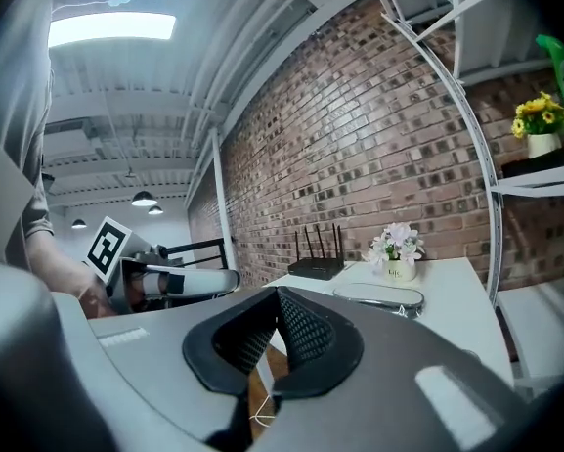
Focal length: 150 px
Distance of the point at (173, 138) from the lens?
1.98m
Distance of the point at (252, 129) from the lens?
1.30m
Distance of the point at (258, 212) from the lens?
1.42m
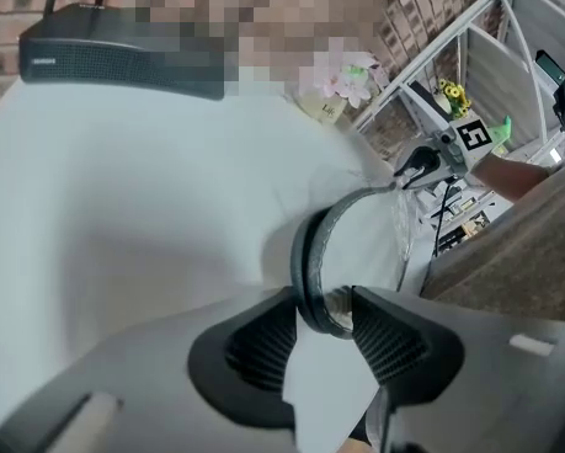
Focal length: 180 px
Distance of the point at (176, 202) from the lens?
0.13m
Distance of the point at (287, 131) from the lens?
0.27m
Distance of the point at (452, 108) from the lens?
0.49m
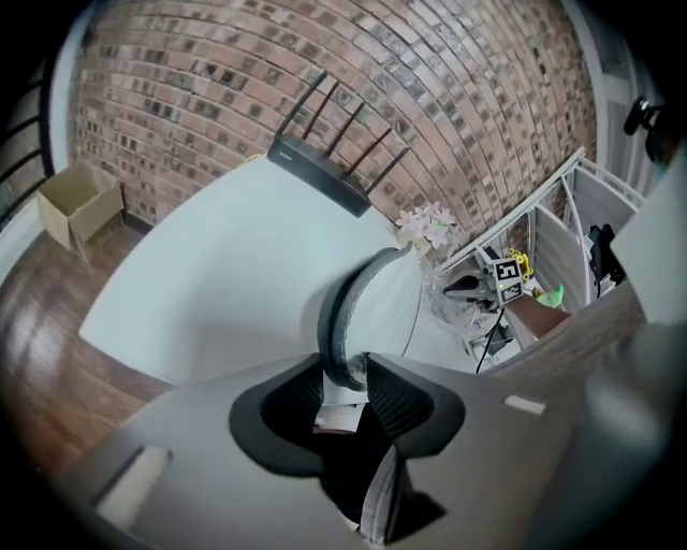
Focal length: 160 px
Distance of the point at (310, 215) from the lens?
0.24m
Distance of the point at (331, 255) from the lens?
0.22m
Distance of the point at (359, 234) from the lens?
0.32m
